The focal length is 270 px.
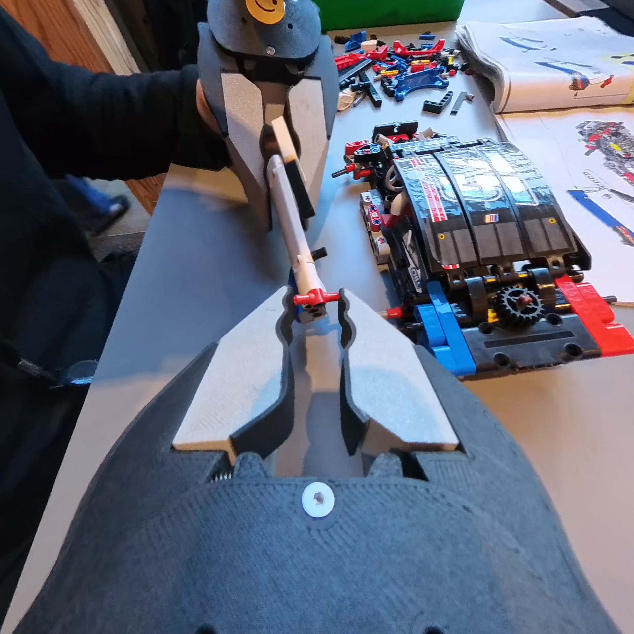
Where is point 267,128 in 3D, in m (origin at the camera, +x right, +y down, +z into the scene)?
(-0.033, -0.128, 0.180)

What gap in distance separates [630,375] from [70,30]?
1.167 metres

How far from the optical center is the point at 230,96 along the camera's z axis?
0.572 feet

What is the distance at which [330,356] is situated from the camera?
17.8 centimetres

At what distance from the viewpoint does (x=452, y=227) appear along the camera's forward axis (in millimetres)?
138

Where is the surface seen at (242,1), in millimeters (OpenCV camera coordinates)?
(-48, -204, 172)

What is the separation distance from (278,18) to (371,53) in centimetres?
29.5

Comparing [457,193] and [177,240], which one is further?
[177,240]

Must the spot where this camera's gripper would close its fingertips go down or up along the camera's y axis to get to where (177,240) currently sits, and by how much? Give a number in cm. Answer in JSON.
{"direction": "up", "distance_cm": 5.6}

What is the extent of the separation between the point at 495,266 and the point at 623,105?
1.117 feet

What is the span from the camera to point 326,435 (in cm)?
15.5

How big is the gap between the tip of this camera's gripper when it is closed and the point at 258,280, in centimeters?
7.9

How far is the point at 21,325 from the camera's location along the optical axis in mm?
196

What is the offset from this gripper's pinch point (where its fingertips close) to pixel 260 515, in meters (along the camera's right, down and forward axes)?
(-0.010, 0.049, -0.105)

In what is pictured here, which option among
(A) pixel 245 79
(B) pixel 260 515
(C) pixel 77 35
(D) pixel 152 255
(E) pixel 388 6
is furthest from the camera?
(C) pixel 77 35

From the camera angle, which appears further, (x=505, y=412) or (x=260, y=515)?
(x=505, y=412)

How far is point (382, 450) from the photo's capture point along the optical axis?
6.7 cm

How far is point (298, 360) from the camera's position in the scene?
0.179 metres

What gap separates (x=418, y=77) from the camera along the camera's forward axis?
337mm

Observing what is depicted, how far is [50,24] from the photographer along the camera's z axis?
630 mm

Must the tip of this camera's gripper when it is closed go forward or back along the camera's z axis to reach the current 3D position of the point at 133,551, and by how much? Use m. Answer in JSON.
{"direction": "back", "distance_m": 0.109}

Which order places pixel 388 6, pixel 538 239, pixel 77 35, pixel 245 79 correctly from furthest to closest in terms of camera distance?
pixel 77 35 > pixel 388 6 > pixel 245 79 > pixel 538 239

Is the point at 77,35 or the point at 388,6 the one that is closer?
the point at 388,6

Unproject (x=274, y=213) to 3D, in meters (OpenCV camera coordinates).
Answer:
(-0.039, -0.096, 0.247)

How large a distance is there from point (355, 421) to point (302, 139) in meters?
0.189

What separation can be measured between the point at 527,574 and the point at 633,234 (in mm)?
283

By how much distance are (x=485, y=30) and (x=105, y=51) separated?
89.3cm
